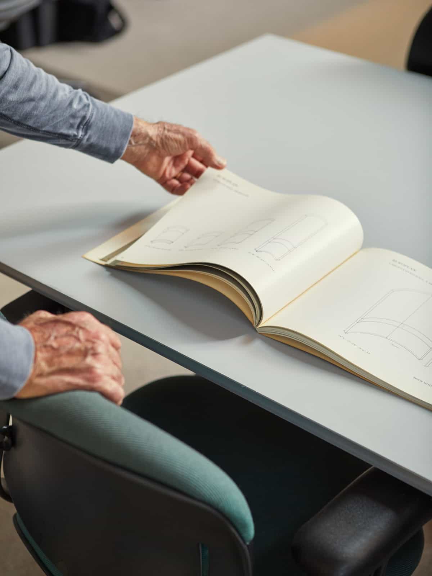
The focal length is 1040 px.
### Can the hand, opened 0.06 m, get around the gray-blue shirt cuff located at 106,132? True or false?
False.

### Length of the straight line joining the gray-blue shirt cuff located at 106,132 and the turning page located at 252,237? Reply in plain English.
The real-world distance between the gray-blue shirt cuff located at 106,132 and the turning page located at 252,237 is approximately 0.30 m.

